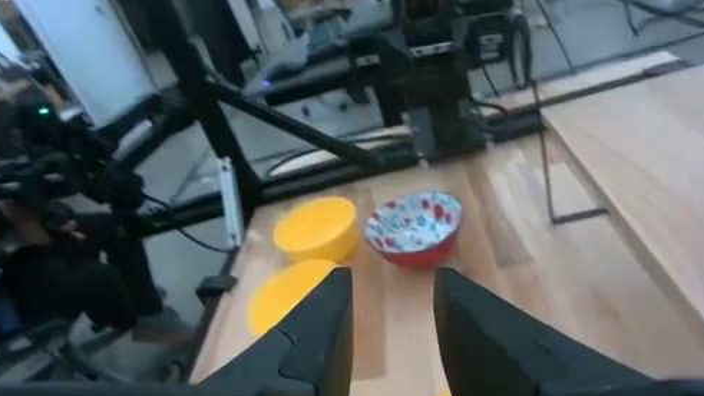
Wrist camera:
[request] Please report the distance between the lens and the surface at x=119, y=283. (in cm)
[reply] 164.6
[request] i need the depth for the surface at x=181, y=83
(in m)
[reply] 0.722
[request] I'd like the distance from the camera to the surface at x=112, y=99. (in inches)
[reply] 148.4
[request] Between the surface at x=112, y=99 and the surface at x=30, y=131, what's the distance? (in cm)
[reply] 343.2
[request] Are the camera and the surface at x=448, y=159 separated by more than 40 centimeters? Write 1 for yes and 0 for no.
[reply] 1
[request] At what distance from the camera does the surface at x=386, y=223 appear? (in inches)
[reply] 23.4
